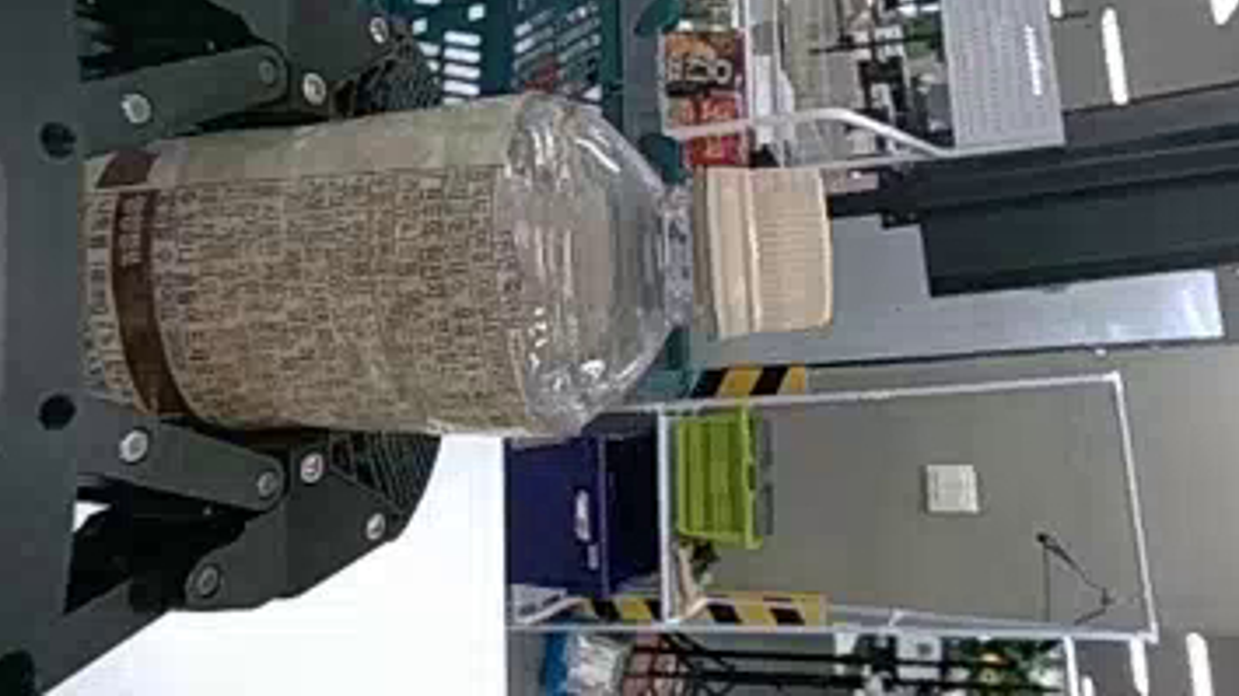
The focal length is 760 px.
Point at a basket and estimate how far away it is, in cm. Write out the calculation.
Position in the image: (726, 449)
Edges: (722, 414), (722, 543)
Size in the image = 543 − 414 = 129 px
Actual size ≈ 31.7 cm
Distance from the camera = focal length × actual size ÷ size in the image = 760 × 31.7 ÷ 129 = 186.8 cm
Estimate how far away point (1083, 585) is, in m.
1.891
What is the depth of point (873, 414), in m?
2.141
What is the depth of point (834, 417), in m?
2.175
